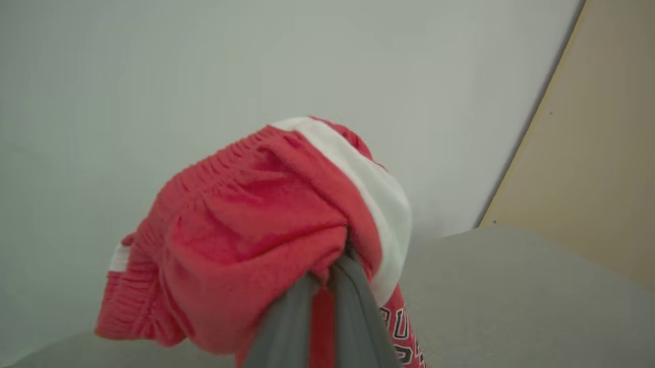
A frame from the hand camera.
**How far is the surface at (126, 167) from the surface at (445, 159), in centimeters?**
70.8 cm

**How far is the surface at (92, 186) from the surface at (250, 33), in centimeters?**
31.2 cm

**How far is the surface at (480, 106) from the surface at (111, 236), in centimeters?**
85.7 cm

